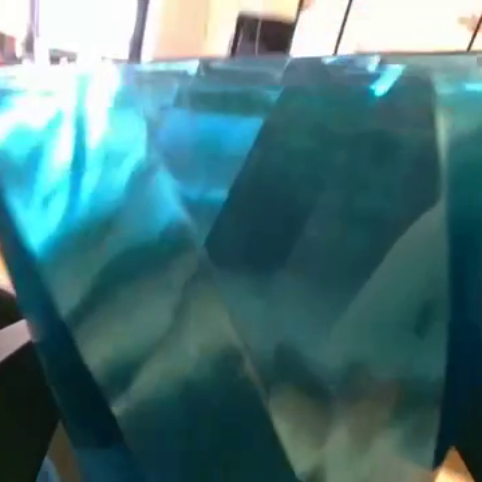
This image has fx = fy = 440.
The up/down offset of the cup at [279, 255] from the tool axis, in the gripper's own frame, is 0.031 meters up.
